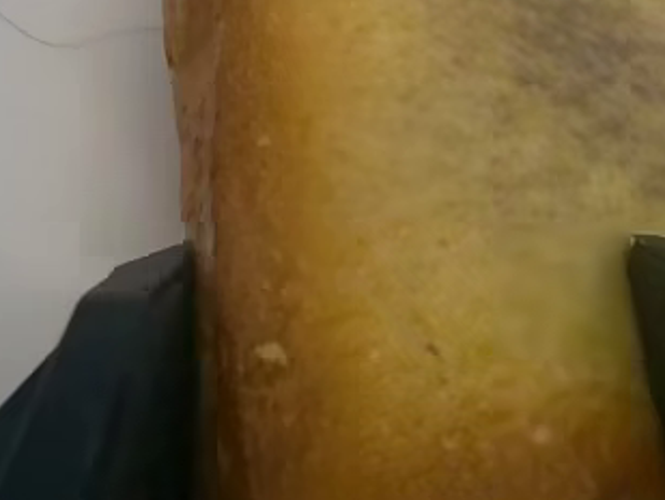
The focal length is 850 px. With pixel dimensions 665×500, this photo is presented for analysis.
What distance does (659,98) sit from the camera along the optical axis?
12.5 centimetres

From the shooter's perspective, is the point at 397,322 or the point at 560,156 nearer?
the point at 397,322

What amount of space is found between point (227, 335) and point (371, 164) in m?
0.024

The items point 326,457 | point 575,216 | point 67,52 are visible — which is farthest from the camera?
point 67,52

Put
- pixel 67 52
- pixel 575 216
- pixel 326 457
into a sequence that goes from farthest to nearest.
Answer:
pixel 67 52
pixel 575 216
pixel 326 457

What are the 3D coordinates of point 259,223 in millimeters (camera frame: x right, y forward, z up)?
(-7, 86, 3)

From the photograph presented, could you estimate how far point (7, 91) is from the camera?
0.123 m

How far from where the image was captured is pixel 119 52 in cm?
13.5

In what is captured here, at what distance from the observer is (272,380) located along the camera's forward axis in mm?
80

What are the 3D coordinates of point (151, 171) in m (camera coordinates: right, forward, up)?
(-0.027, 0.126, 0.012)

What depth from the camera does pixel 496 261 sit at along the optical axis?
0.093m

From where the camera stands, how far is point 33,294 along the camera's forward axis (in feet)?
0.356

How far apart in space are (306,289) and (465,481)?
0.076 ft

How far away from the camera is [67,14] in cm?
13.4

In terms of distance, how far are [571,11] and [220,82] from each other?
0.199 feet

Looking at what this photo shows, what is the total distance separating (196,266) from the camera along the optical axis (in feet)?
0.299

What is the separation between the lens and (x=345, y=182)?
0.090m

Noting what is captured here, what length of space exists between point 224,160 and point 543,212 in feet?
0.125

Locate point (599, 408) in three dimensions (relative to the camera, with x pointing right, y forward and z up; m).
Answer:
(0.028, 0.090, -0.016)

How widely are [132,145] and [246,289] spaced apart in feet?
0.171

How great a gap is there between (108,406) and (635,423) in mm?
55

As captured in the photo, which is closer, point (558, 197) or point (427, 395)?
point (427, 395)

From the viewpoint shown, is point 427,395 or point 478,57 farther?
point 478,57
